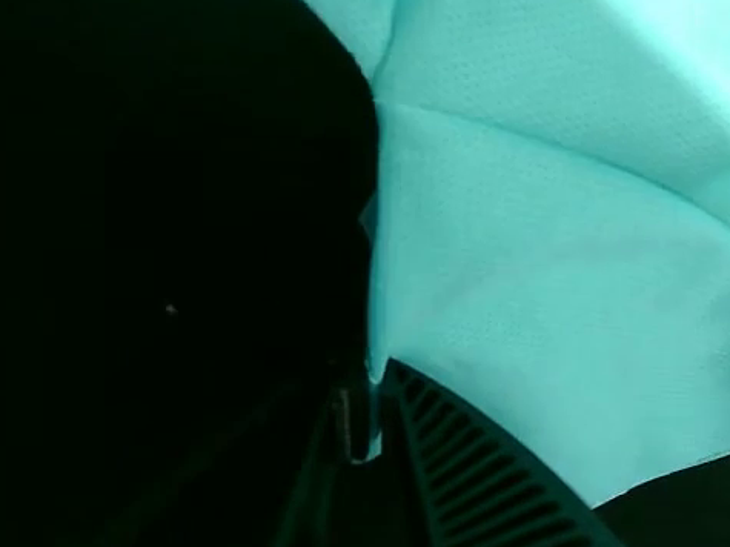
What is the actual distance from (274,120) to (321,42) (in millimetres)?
21

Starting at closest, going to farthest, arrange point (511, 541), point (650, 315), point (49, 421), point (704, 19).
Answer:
point (511, 541) → point (704, 19) → point (650, 315) → point (49, 421)

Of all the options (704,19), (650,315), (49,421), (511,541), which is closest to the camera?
(511,541)

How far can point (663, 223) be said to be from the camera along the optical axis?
148 mm

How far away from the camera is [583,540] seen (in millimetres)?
85

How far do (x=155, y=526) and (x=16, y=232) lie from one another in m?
0.11

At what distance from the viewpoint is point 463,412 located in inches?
4.45

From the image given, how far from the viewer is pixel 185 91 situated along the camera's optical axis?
152 millimetres

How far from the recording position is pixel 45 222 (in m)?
0.17

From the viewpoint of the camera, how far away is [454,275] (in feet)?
0.50

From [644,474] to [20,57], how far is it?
0.18m

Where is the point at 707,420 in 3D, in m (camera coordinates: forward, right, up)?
(0.177, 0.090, -0.039)

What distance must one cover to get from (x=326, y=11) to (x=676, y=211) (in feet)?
0.28

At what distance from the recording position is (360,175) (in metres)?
0.16

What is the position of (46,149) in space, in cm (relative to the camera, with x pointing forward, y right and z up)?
(16.3, -7.1, 2.8)

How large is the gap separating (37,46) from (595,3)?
0.11 m

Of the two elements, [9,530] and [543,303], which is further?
[9,530]

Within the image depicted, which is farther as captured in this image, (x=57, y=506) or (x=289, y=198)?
(x=57, y=506)

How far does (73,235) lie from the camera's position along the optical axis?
17.4 cm

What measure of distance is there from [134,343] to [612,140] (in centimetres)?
13.2

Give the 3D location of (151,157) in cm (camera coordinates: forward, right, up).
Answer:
(16.1, -4.8, 2.6)

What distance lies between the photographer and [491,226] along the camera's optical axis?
0.15 metres

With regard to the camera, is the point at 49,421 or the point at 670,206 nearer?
the point at 670,206
